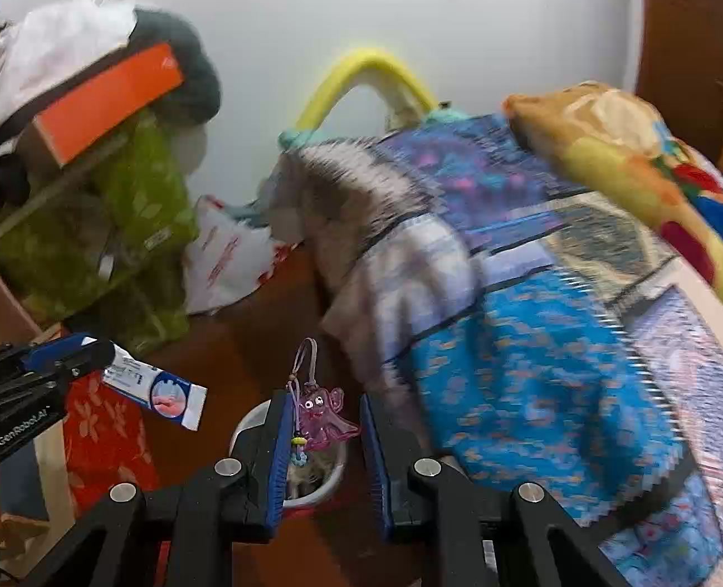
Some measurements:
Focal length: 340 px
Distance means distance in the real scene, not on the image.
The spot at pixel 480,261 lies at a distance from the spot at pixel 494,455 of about 7.5 inches.
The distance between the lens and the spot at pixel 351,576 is 19.0 inches.
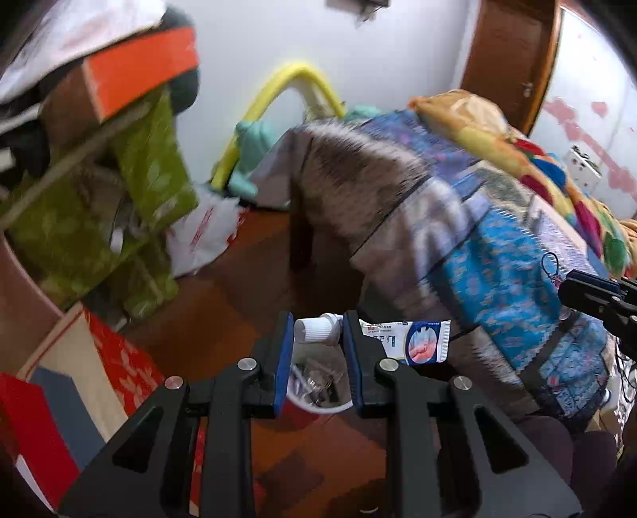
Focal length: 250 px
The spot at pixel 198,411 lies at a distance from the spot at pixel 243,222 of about 35.6 inches.
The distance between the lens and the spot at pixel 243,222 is 35.8 inches.
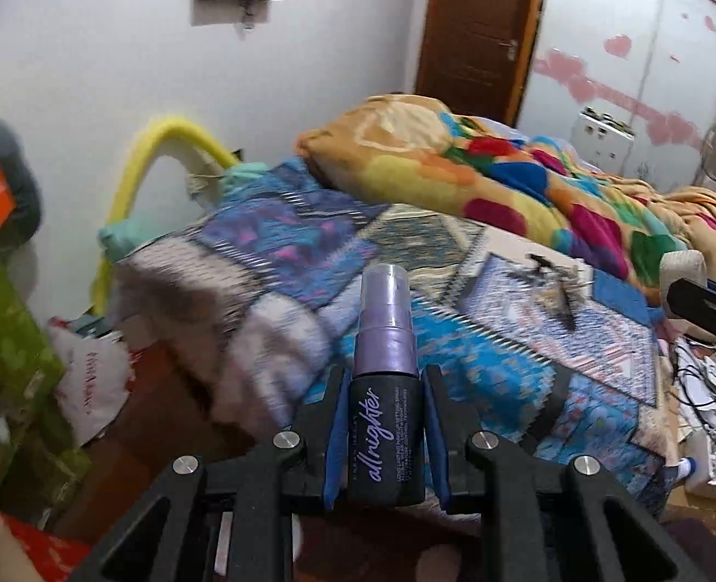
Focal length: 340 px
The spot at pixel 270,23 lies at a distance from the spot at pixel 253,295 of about 54.1 inches.
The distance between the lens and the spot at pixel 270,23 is 42.7 inches.
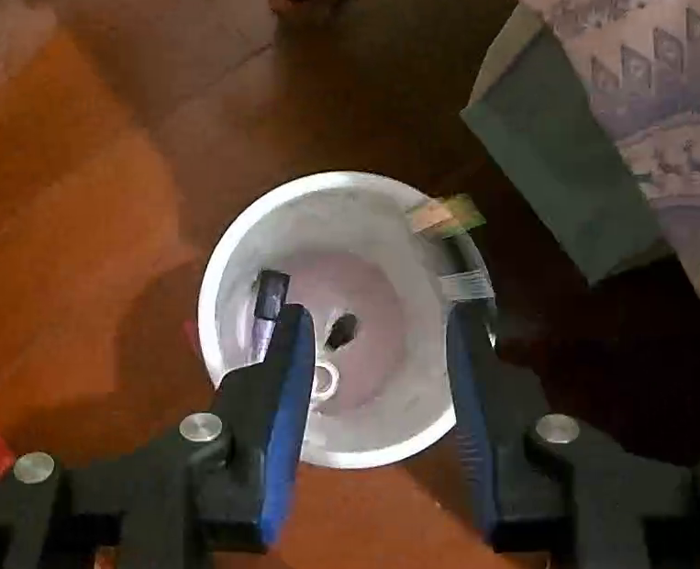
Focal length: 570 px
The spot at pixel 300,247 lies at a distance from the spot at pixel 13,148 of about 13.0 inches.
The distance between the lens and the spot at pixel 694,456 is 22.2 inches.
